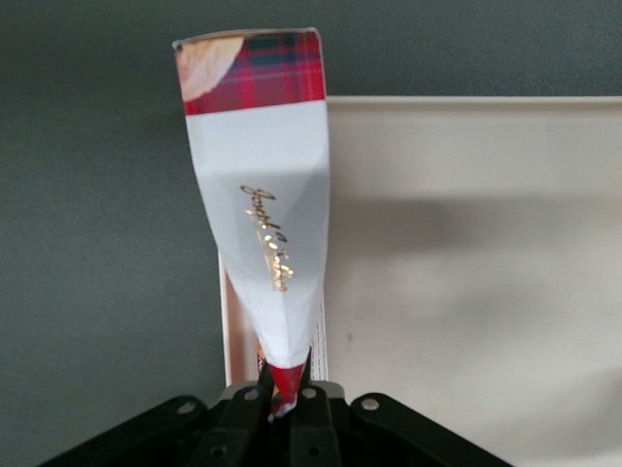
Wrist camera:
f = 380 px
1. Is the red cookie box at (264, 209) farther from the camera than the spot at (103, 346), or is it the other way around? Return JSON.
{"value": "spot at (103, 346)"}
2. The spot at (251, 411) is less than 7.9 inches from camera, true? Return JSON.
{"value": true}
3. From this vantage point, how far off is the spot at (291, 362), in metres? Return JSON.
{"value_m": 0.120}
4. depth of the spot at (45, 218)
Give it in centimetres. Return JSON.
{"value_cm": 19.8}
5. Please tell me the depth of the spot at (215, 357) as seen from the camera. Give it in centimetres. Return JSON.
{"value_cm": 21.3}
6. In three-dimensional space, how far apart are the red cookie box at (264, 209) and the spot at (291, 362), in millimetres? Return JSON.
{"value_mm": 50}
